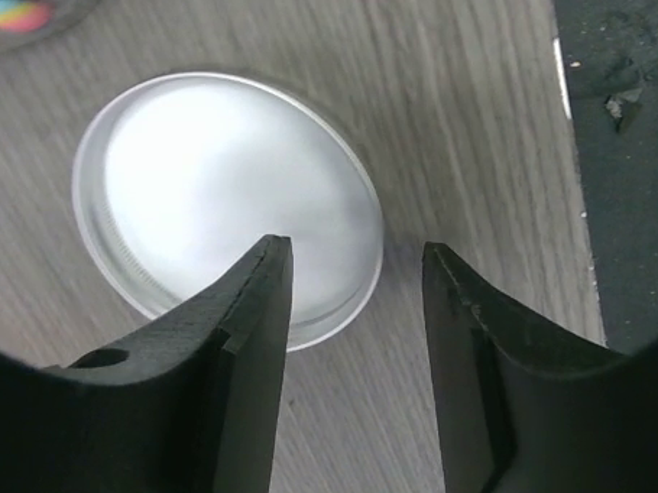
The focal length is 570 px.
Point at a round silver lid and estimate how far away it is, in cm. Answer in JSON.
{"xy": [198, 165], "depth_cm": 15.1}
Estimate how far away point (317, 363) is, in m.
0.18
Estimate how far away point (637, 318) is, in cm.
17.1
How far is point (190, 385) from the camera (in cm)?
6.1
